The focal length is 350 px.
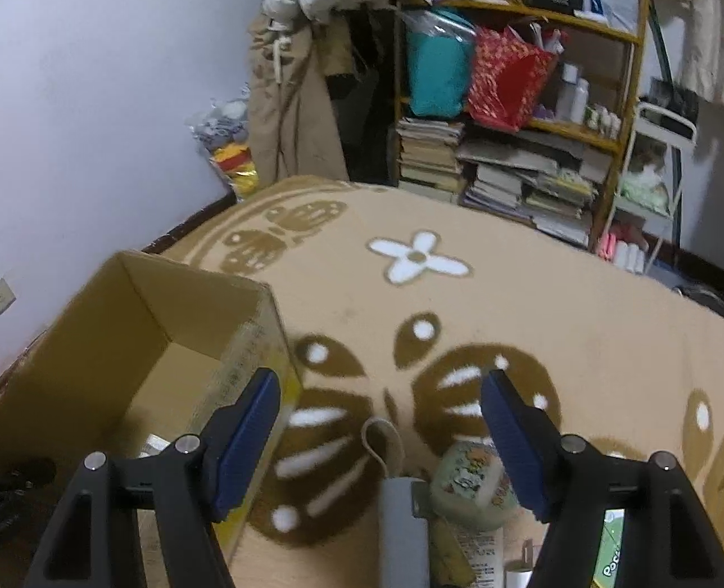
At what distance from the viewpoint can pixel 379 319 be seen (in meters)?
0.299

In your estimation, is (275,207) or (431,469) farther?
(275,207)

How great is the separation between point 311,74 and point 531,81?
2.015 feet

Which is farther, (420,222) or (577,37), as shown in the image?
(577,37)

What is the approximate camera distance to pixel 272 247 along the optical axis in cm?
40.7

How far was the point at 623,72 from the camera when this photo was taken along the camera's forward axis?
66.4cm

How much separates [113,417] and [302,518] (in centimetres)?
17.1

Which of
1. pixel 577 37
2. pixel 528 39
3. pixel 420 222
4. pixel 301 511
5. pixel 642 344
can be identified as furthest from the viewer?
pixel 577 37

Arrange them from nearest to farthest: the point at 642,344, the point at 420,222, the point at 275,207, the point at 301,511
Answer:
the point at 301,511 → the point at 642,344 → the point at 420,222 → the point at 275,207

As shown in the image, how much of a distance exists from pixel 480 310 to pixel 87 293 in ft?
1.048

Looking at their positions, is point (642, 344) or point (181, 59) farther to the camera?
point (181, 59)

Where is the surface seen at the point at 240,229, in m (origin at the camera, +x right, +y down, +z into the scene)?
(-0.166, -0.087, 0.448)

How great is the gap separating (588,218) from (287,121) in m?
0.977

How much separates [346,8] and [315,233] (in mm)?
714

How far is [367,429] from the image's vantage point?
0.230 meters

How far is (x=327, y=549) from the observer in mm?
172

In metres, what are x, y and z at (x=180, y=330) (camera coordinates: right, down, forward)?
(-0.147, 0.030, 0.253)

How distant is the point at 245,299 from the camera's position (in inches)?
7.36

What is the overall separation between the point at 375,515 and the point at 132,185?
1.141 metres

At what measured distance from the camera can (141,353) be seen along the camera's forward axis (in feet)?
0.809

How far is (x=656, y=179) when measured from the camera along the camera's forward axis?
2.175 ft

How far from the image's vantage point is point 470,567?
5.67 inches

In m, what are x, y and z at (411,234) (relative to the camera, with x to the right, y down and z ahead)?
(0.056, -0.069, 0.393)
